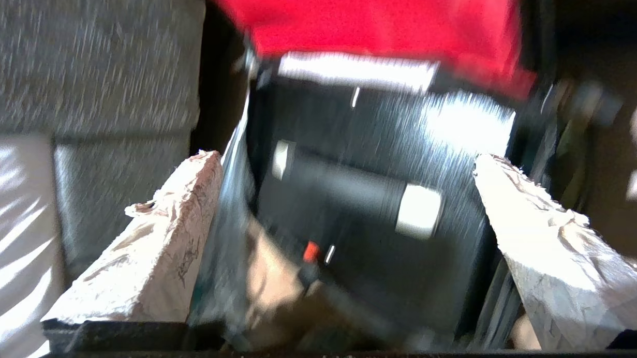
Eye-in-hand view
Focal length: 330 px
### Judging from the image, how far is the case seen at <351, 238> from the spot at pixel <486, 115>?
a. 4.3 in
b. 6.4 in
b

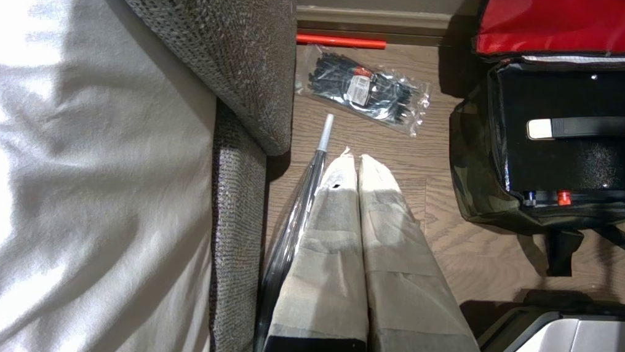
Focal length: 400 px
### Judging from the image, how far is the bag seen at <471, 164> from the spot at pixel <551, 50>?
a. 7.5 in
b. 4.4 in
a

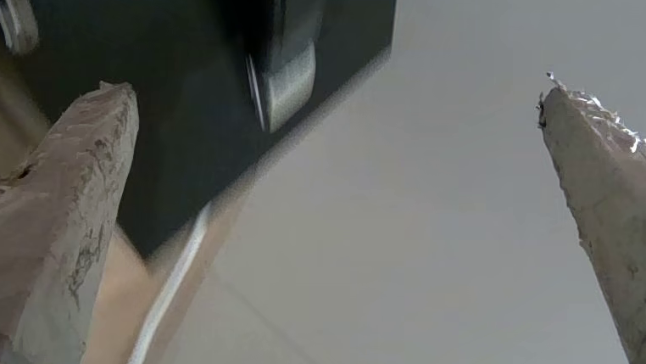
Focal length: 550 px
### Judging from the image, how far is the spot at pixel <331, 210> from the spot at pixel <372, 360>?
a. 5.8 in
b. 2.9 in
a

